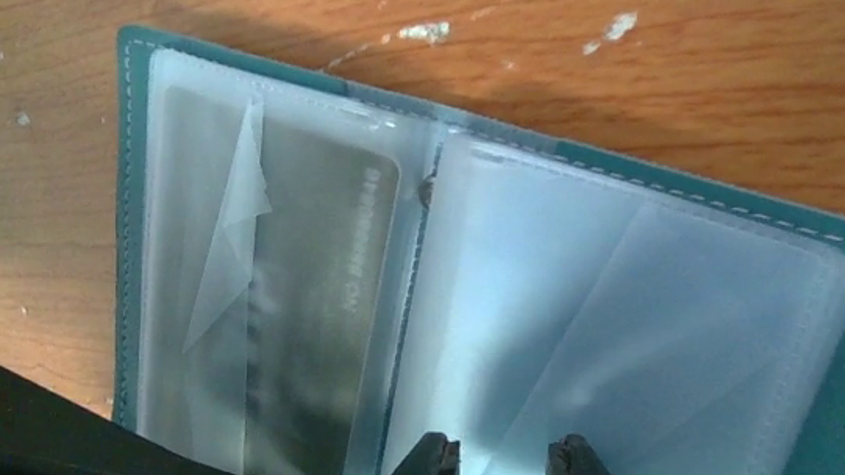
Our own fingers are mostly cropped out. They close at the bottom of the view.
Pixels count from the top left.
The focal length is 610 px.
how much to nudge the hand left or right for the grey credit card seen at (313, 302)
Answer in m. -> 0.04m to the left
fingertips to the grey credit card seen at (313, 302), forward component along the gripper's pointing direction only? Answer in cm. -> 3cm
